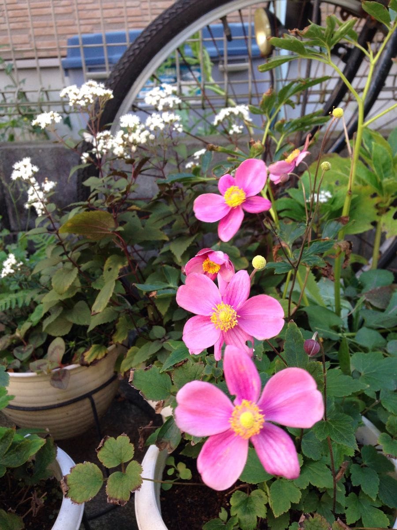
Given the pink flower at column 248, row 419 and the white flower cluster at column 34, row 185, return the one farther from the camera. the white flower cluster
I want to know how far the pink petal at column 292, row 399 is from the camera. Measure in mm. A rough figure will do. 290 mm
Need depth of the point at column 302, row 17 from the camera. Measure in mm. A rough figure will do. 684 mm
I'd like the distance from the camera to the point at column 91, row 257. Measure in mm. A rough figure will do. 545 mm
